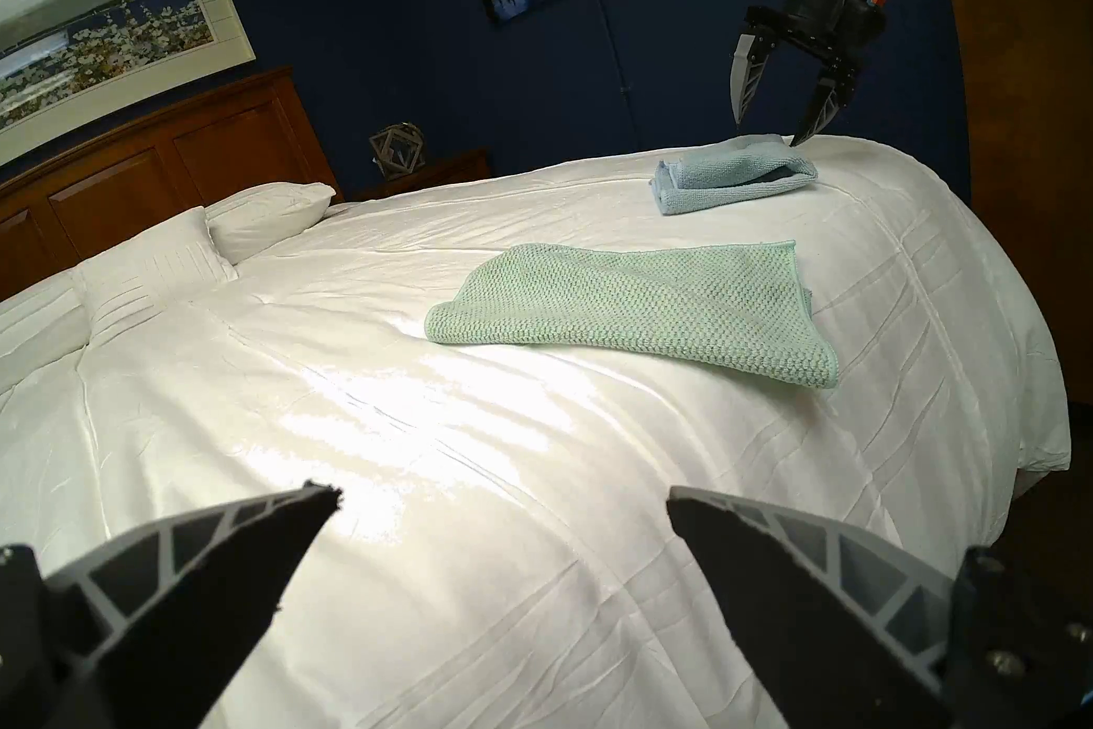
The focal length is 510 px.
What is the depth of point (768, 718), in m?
0.242
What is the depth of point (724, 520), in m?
0.091
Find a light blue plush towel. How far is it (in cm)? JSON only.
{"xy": [747, 165], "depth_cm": 45.1}
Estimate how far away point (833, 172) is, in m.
0.485
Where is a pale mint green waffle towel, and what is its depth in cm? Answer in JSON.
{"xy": [728, 306], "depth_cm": 33.1}
